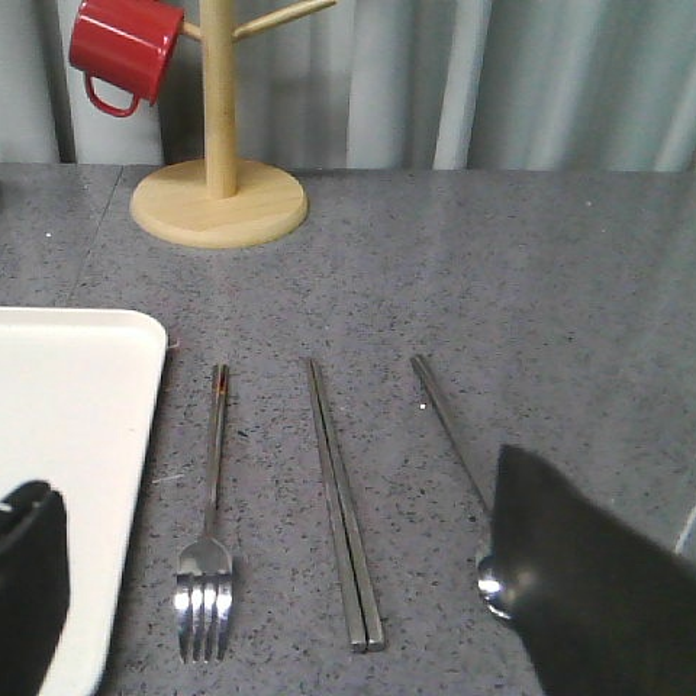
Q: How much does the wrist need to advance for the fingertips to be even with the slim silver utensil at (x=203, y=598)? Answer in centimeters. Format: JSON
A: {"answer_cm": 14.6}
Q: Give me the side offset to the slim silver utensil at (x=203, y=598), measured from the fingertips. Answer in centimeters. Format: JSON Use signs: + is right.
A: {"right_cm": -3.3}
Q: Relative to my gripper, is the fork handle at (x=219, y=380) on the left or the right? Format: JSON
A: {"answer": "left"}
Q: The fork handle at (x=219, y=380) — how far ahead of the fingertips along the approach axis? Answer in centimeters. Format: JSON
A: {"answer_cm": 28.7}
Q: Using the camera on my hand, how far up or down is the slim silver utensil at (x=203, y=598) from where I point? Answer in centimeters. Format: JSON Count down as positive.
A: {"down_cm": 14.1}
